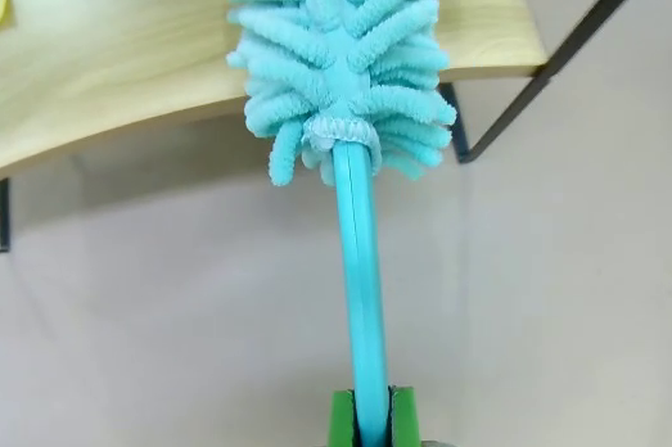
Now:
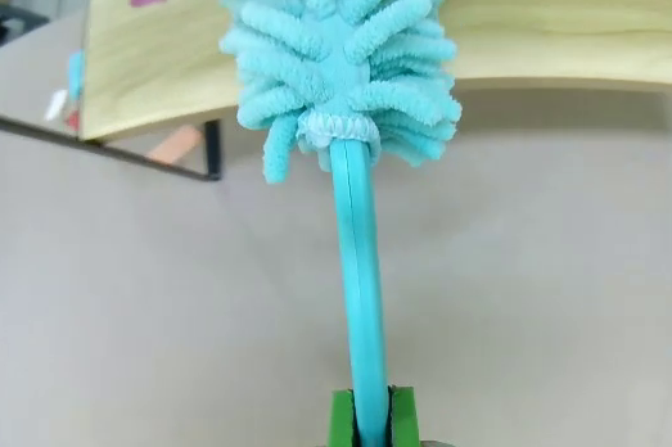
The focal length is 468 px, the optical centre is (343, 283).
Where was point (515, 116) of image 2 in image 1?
[245, 159]
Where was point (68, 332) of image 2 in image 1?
out of view
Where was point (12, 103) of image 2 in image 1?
out of view
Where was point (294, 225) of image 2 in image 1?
[63, 285]
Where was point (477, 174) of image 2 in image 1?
[209, 220]
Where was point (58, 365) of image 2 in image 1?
out of view
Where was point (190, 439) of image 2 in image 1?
out of view
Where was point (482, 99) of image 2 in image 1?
[213, 149]
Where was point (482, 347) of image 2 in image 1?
[230, 386]
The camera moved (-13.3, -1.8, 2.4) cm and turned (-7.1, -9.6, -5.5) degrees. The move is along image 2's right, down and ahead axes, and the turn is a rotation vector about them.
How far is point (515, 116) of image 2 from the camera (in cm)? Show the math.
In image 1: (245, 159)
Lens distortion: too large to triangulate
Estimated depth ≈ 31.2 cm
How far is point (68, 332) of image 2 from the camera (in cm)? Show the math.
In image 1: out of view, so can't triangulate
Estimated depth ≈ 38.4 cm
